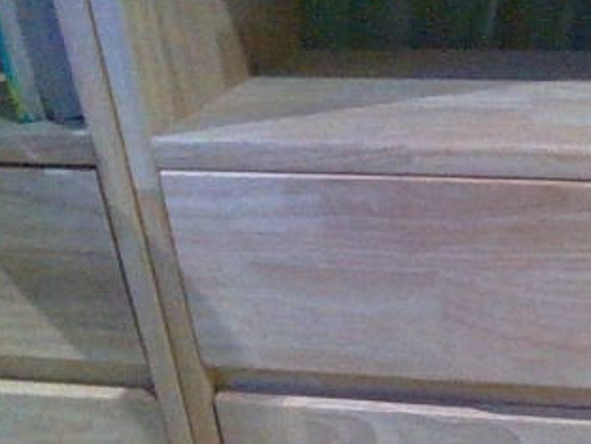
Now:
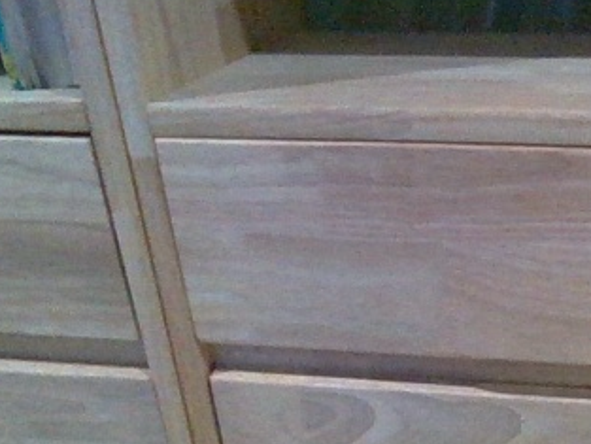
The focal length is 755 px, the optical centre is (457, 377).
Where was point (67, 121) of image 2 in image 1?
[73, 155]
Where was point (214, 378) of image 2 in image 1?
[219, 400]
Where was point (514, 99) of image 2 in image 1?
[512, 131]
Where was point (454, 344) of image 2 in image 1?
[454, 368]
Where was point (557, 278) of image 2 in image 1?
[555, 306]
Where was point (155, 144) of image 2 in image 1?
[160, 176]
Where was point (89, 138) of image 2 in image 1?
[95, 171]
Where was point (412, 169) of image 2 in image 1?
[412, 201]
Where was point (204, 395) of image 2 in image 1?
[209, 416]
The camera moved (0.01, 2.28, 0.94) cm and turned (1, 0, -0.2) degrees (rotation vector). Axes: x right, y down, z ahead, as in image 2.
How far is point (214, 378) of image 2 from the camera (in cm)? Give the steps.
In image 1: (219, 400)
Lens distortion: small
Without the rotation = (219, 400) rotated by (-1, 0, 0.2) degrees = (219, 412)
Parallax in y = 412 − 378 = 34 px
Pixels from centre = 412 − 377 = 35 px
Depth = (focal length × move down − pixels from centre × move ahead) ÷ parallax = (755 × 2.28 − 35 × 0.94) ÷ 34 = (1721.4 − 32.9) ÷ 34 = 1688.5 ÷ 34 = 49.7 cm
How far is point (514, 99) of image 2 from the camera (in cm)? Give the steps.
In image 1: (512, 131)
Lens distortion: small
Without the rotation = (512, 131) rotated by (-1, 0, 0.2) degrees = (513, 146)
Parallax in y = 146 − 99 = 47 px
Pixels from centre = 146 − 377 = -231 px
Depth = (focal length × move down − pixels from centre × move ahead) ÷ parallax = (755 × 2.28 − (-231) × 0.94) ÷ 47 = (1721.4 − (-217.14)) ÷ 47 = 1938.54 ÷ 47 = 41.2 cm
